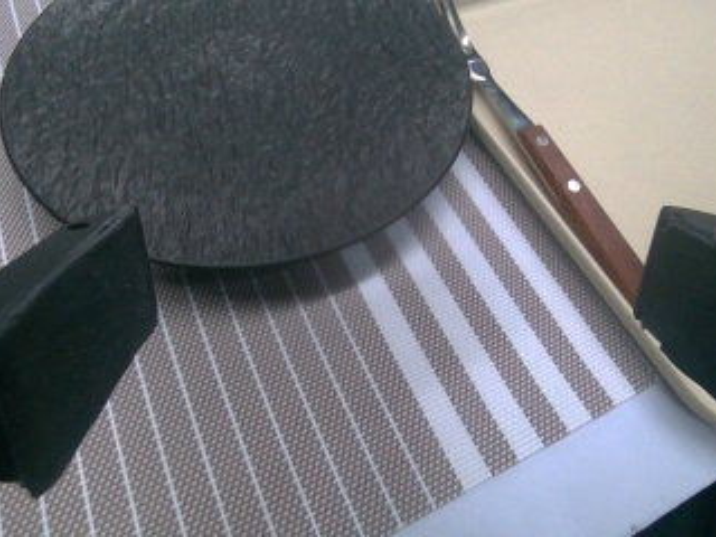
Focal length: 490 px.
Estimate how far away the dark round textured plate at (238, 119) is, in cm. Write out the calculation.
Real size ≈ 19.4 cm
Opposite edges: (3, 134), (464, 134)
Size in the image = 464 - 3 = 461 px
Depth = focal length × real size / size in the image = 490 × 19.4 / 461 = 20.6 cm
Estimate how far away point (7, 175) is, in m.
0.21
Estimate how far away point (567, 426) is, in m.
0.18
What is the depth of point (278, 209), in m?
0.20
